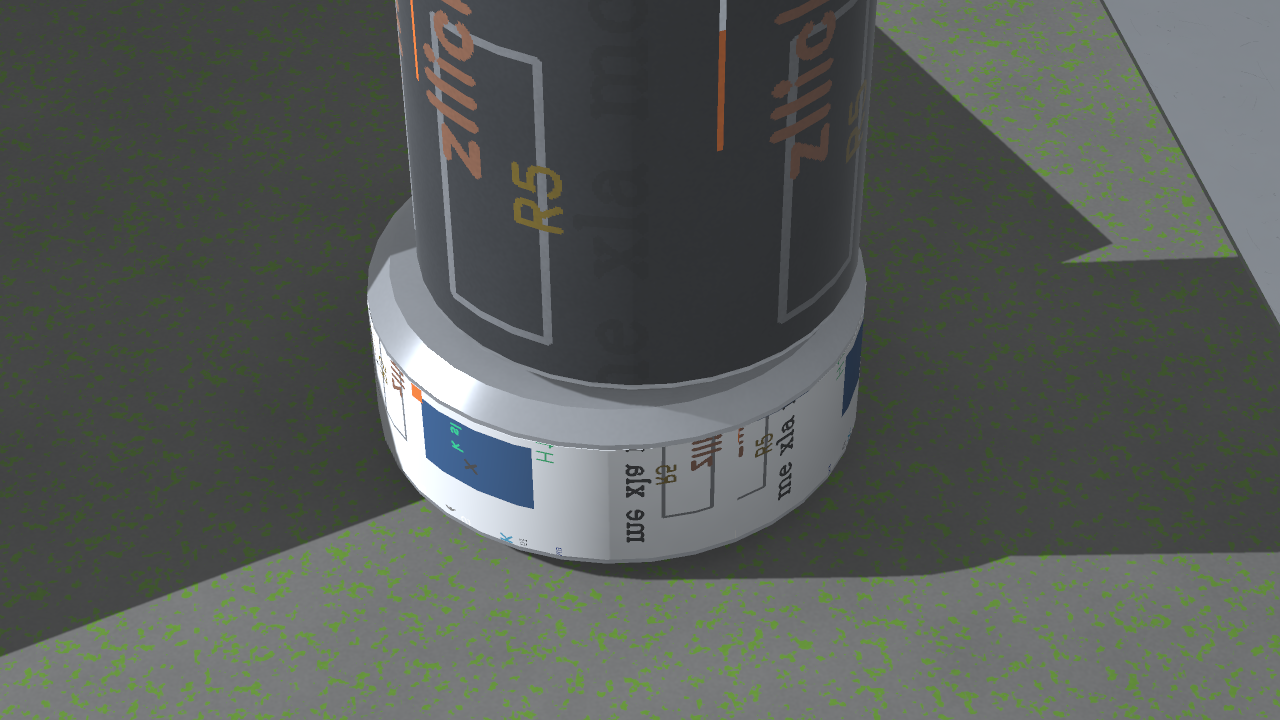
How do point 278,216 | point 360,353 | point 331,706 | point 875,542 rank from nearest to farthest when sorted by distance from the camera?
point 331,706
point 875,542
point 360,353
point 278,216

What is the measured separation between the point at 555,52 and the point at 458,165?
0.108ft

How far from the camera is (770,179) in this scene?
1.164 ft

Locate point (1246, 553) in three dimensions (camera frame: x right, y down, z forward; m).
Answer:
(0.102, 0.032, 0.402)

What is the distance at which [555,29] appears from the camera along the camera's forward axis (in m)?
0.332

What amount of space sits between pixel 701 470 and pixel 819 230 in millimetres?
44

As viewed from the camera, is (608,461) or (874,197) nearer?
(608,461)

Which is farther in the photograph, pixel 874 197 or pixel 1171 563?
pixel 874 197

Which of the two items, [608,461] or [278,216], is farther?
[278,216]

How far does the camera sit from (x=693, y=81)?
337mm

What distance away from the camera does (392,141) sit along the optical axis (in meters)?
0.489

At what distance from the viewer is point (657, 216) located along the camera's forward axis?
35.2 centimetres

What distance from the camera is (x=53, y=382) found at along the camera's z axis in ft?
1.427

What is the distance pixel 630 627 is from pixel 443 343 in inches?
2.18

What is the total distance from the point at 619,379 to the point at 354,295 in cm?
9.5

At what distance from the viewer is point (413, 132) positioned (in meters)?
0.372

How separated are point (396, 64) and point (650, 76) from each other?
0.601 feet

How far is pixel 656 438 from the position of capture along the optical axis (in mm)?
378

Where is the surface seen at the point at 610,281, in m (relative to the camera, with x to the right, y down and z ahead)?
(-0.004, -0.012, 0.361)

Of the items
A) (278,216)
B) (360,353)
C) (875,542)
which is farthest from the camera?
(278,216)

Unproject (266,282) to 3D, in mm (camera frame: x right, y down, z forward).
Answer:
(-71, -15, 456)

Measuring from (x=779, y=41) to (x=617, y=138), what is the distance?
1.06 inches

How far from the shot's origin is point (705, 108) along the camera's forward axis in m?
0.341
